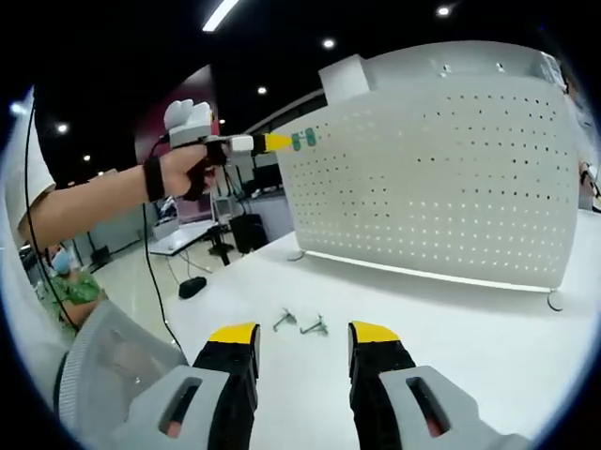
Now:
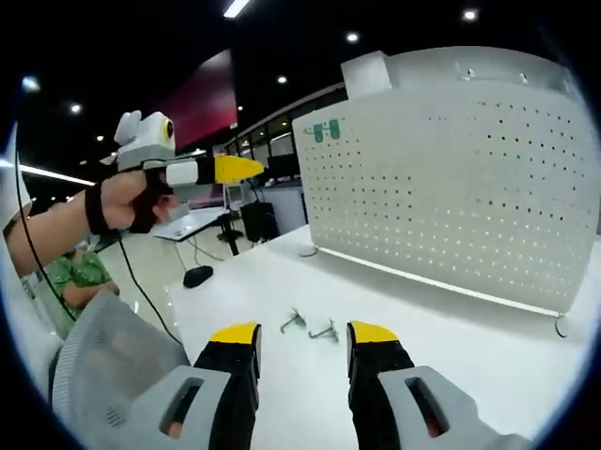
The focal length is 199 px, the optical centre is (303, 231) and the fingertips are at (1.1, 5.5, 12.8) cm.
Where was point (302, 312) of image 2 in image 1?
[293, 311]
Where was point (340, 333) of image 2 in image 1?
[329, 327]
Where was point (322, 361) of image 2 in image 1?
[314, 355]
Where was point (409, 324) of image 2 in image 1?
[398, 314]
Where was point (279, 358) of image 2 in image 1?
[273, 355]
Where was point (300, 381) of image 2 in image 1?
[294, 374]
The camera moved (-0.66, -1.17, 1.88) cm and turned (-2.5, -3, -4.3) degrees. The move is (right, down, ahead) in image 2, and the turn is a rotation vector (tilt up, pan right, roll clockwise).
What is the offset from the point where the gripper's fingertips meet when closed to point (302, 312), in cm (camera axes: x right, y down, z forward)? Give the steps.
Same point in image 1: (293, 311)
Lens distortion: too large to triangulate
Estimated depth ~ 33.8 cm
Right of the camera ~ -0.2 cm
Down from the camera ~ 14.7 cm
From the fingertips = (right, down, depth) - fingertips = (-0.2, 14.7, 33.8) - (1.1, 5.5, 12.8) = (-1.3, 9.2, 21.0) cm
Is that point where the fingertips would close? no
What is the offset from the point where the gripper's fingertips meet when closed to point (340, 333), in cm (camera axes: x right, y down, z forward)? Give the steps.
Same point in image 1: (329, 327)
Lens distortion: too large to triangulate
Estimated depth ~ 27.7 cm
Right of the camera ~ 5.8 cm
Down from the camera ~ 16.0 cm
From the fingertips = (right, down, depth) - fingertips = (5.8, 16.0, 27.7) - (1.1, 5.5, 12.8) = (4.7, 10.5, 14.9) cm
Is that point where the fingertips would close? no
